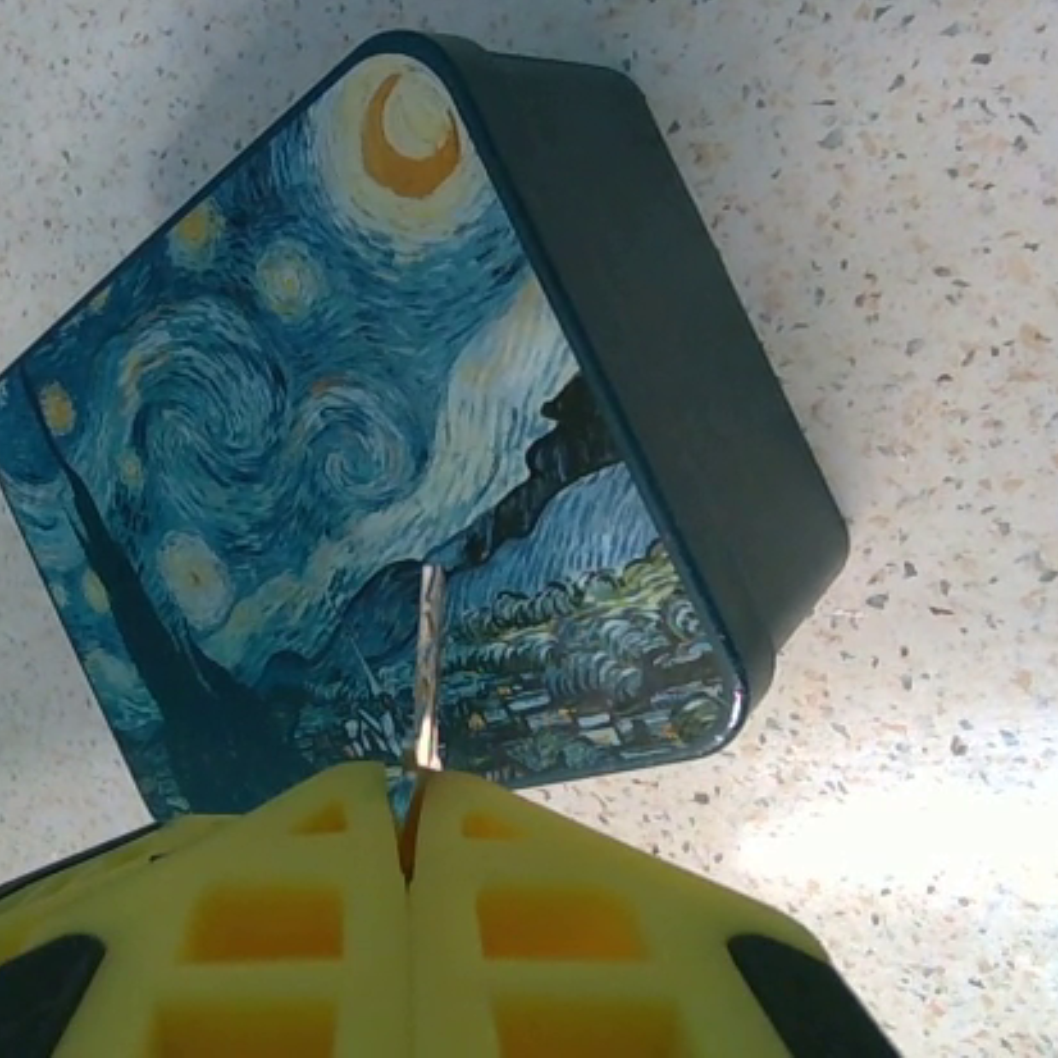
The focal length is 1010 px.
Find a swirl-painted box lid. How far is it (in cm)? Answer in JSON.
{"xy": [441, 329], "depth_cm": 16.9}
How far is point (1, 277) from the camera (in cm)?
37.3
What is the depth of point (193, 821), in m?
0.14
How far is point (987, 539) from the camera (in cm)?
19.5
